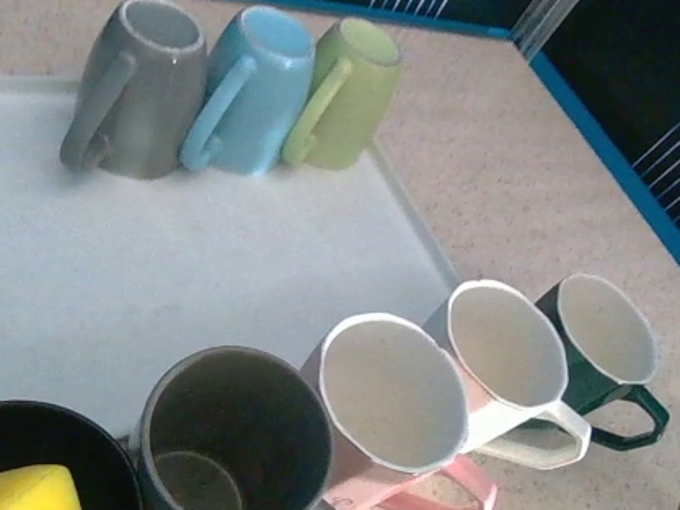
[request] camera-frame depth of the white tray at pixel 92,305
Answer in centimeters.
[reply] approx. 38.1 centimeters
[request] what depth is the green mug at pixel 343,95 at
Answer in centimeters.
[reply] approx. 48.9 centimeters
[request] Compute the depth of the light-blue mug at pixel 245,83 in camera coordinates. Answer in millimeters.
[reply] approx. 437 millimeters
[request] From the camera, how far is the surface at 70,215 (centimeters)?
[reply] approx. 41.1 centimeters
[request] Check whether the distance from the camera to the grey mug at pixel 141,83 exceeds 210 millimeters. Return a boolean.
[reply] true
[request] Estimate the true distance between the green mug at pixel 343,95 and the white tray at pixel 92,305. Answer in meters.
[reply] approx. 0.239 meters
